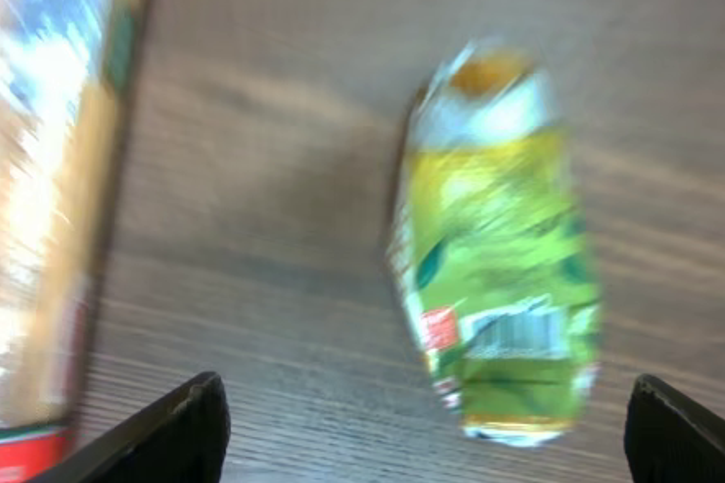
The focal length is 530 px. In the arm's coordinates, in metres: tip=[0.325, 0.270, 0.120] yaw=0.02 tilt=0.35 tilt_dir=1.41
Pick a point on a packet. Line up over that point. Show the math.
Packet: at (488, 249)
Spot straight below the gripper: (408, 287)
Error right in the image: about 0.026 m
Error up in the image: about 0.014 m
Image right, in the arm's axes = (cos(yaw), sin(yaw)) = (cos(0.02), sin(0.02)) = (1.000, 0.020)
Image up, in the arm's axes = (-sin(yaw), cos(yaw)) = (-0.020, 1.000)
Move = error right * image right + error up * image up = 0.026 * (1.000, 0.020) + 0.014 * (-0.020, 1.000) = (0.026, 0.015) m
Goal = tip + move = (0.325, 0.270) + (0.026, 0.015) = (0.351, 0.285) m
Length of the move = sqrt(0.026^2 + 0.015^2) = 0.030 m
Lined up already (within 0.02 m)? 0.030 >= 0.02, so no
